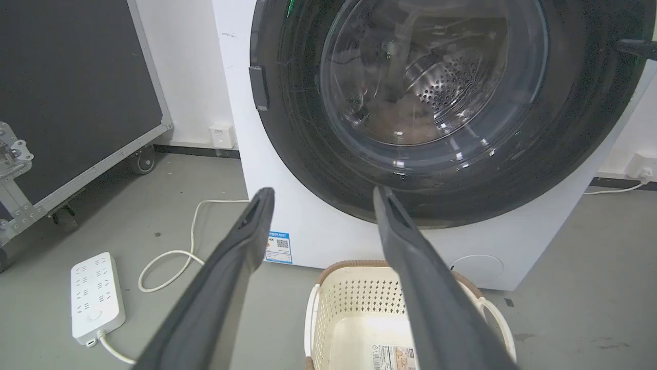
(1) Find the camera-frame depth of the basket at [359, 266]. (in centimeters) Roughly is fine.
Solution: approximately 49 cm
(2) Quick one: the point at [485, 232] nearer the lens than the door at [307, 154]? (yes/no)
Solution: no
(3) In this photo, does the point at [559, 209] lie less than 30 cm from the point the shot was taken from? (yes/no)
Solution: no
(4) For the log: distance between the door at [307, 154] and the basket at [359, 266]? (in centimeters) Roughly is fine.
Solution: approximately 24 cm
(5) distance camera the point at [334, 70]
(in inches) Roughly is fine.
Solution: approximately 15 in
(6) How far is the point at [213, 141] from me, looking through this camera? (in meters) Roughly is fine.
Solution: approximately 1.12 m
